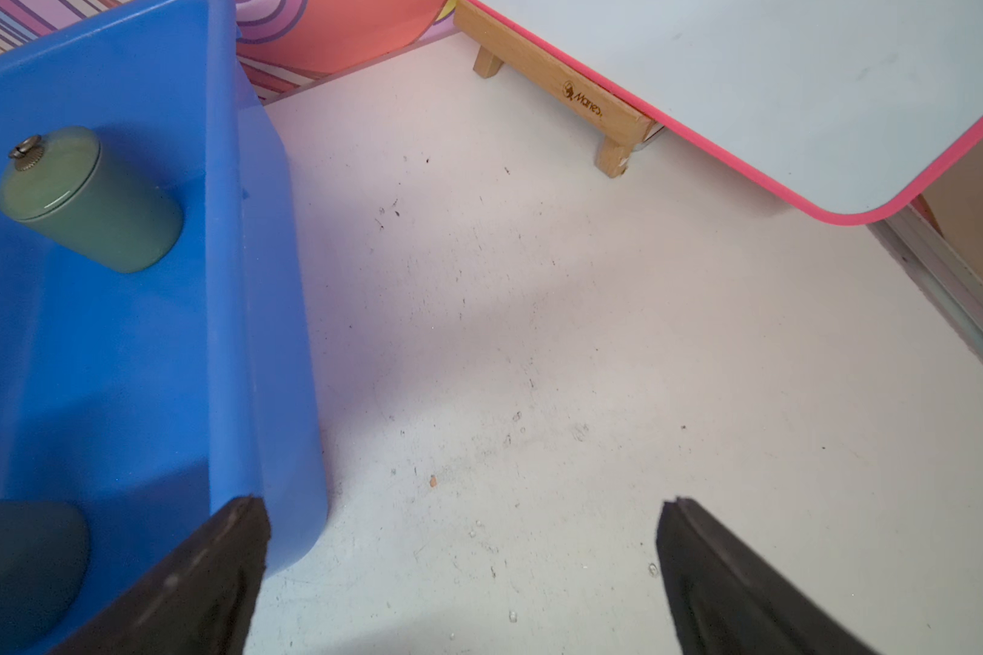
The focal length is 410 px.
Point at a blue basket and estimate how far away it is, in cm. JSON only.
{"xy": [99, 388], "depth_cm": 32.1}
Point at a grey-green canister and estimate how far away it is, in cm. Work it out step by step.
Location: (71, 191)
Opposite edges: (66, 246), (115, 155)
Apparent span = sqrt((115 - 66)**2 + (246 - 155)**2) = 103 px
Physical span ~ 7.7 cm
Depth = focal length * physical span / apparent span = 410 * 7.7 / 103 = 30.7 cm
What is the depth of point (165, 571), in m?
0.075
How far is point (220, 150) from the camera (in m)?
0.221
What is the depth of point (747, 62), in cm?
22.6
